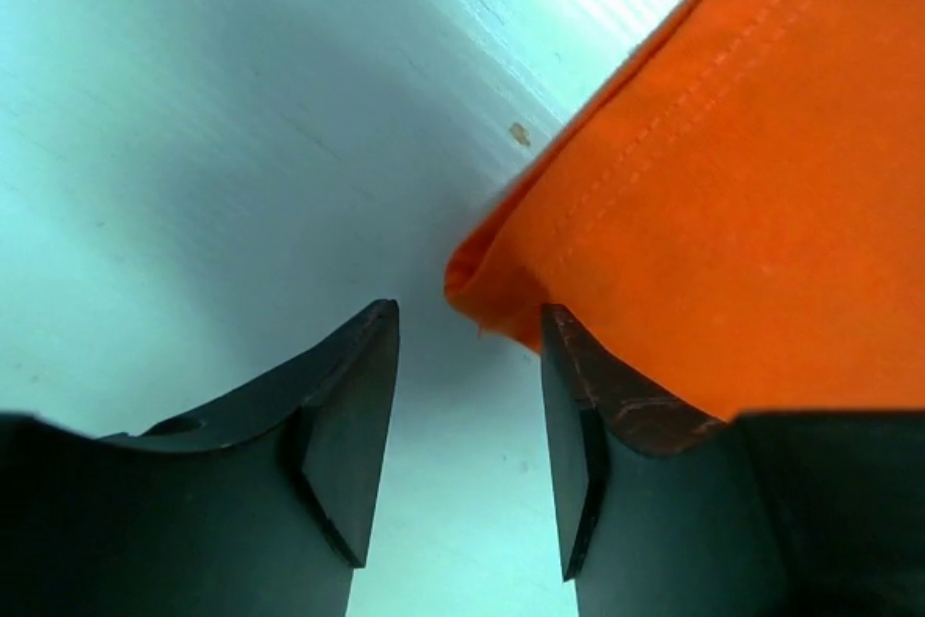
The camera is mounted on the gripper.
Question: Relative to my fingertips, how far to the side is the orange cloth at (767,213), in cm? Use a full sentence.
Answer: The lateral shift required before the jaws line up with the orange cloth is 7.3 centimeters right.

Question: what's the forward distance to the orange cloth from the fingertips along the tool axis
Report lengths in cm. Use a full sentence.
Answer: The axial distance from the jaws to the orange cloth is 2.0 centimeters.

